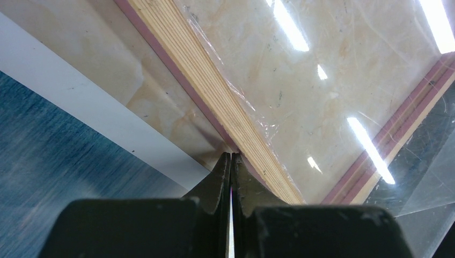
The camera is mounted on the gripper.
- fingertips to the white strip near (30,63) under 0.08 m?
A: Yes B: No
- B: No
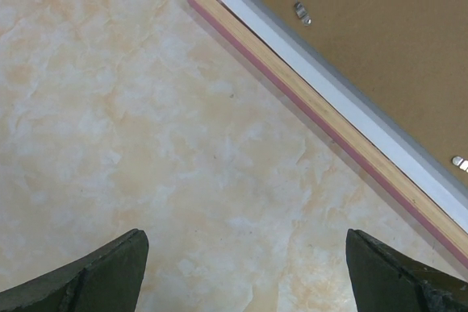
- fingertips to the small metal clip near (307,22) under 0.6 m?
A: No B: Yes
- B: Yes
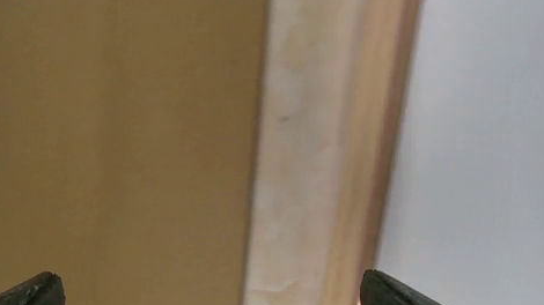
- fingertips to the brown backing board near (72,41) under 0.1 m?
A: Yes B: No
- B: No
